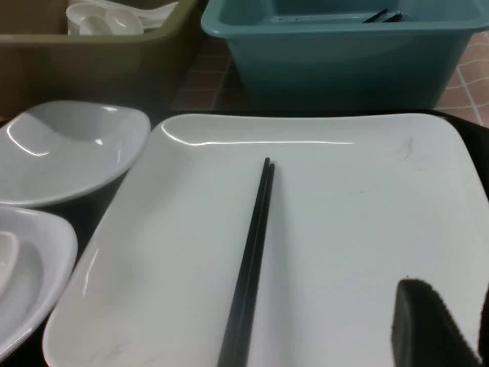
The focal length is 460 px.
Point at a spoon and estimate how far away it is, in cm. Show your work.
Position in the image: (123, 22)
Edges: (106, 21), (140, 21)
Size in pixels = 140 - 106 = 34 px
Real size: about 4.0 cm
Distance = focal length * real size / size in pixels = 460 * 4.0 / 34 = 54.1 cm
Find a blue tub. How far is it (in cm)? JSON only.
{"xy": [320, 60], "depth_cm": 37.6}
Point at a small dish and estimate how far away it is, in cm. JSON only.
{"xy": [71, 143], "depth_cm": 40.8}
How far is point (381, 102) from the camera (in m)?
0.415
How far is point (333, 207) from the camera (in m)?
0.334
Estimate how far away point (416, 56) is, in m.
0.370
